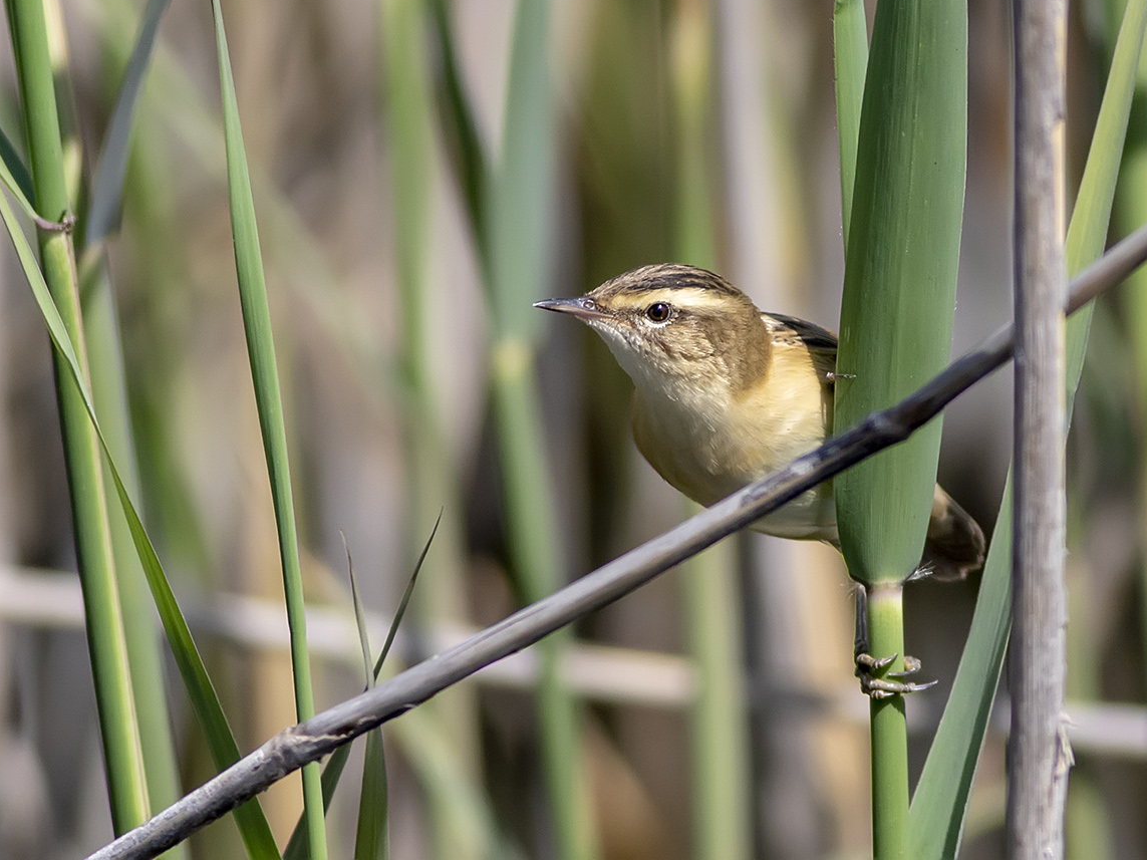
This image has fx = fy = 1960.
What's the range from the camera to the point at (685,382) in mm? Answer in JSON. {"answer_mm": 275}
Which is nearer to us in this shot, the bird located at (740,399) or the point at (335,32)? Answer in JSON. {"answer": "bird located at (740,399)"}
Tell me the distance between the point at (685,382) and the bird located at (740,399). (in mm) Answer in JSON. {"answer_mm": 8}
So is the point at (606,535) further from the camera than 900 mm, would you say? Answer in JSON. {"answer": false}
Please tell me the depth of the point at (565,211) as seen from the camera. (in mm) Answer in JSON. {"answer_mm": 385}
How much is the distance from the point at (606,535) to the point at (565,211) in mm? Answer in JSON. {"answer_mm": 65}
